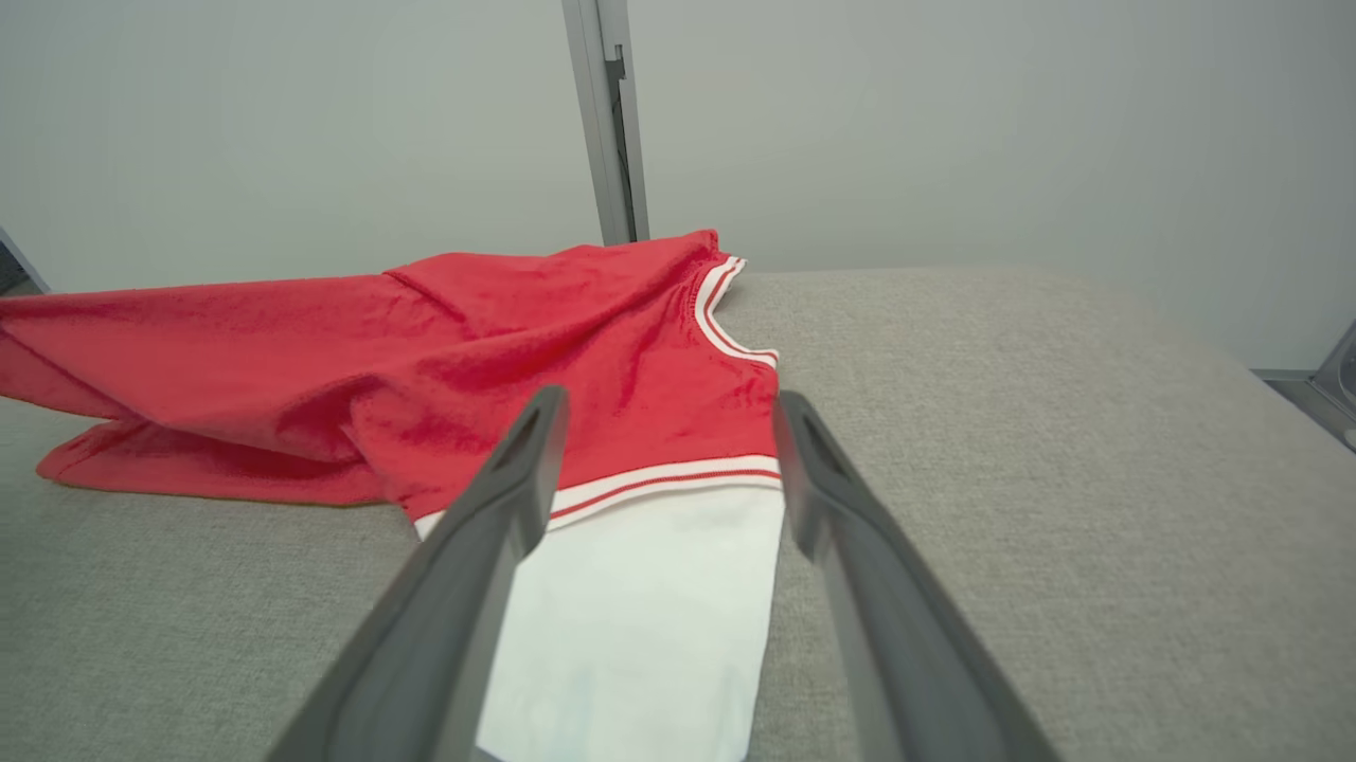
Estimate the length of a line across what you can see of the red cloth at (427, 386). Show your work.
Actual span: about 33.3 cm
Edges: (109, 419), (763, 352)
Apparent span = sqrt((763 - 109)^2 + (419 - 352)^2) = 657 px
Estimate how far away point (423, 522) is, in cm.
20.1
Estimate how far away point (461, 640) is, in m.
0.06
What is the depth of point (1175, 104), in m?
0.54
